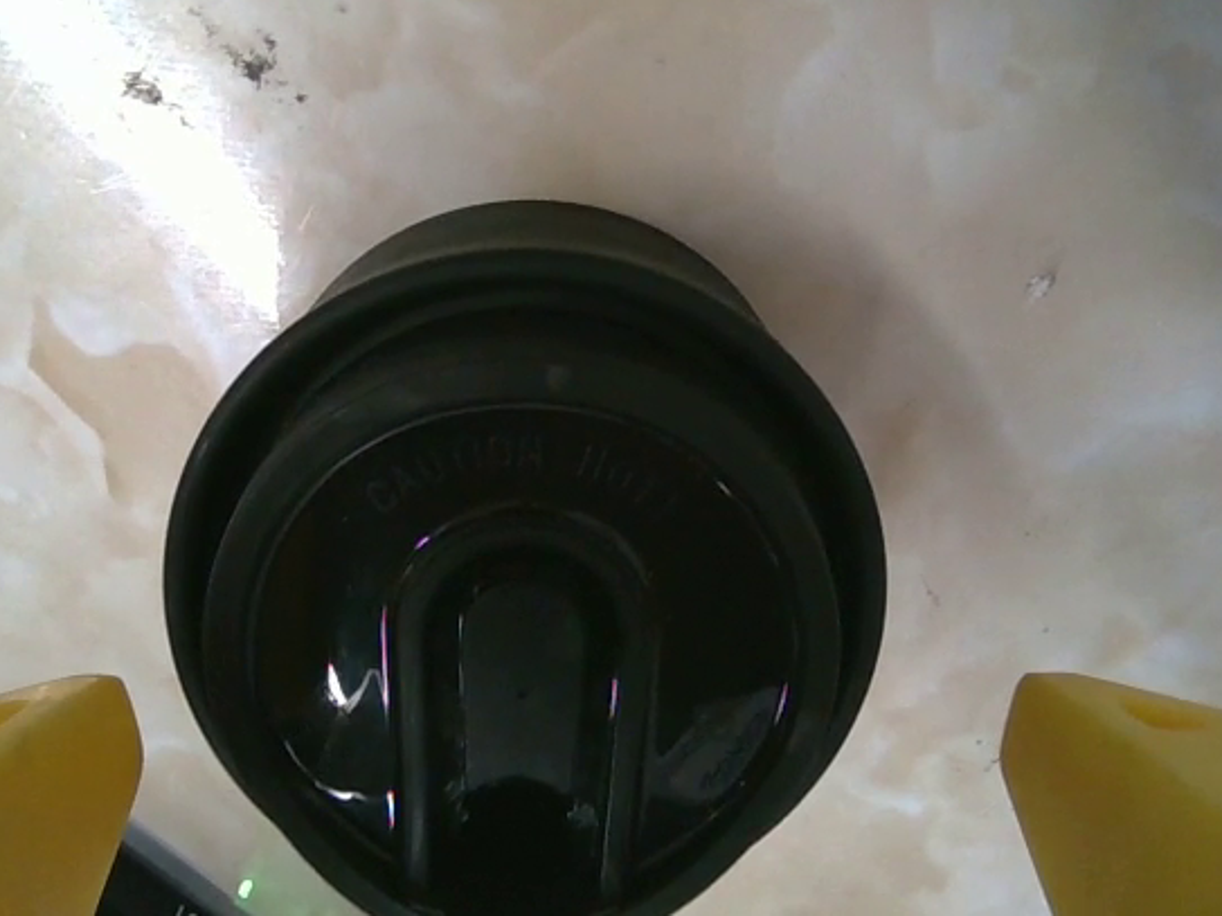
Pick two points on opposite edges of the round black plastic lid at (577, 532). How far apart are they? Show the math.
True size ≈ 8.2 cm
Endpoints: (266, 810), (782, 351)
Size in pixels = √((782 - 266)² + (810 - 351)²) = 691 px
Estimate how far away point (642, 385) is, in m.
0.092
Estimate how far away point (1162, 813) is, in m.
0.070
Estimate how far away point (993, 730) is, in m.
0.183
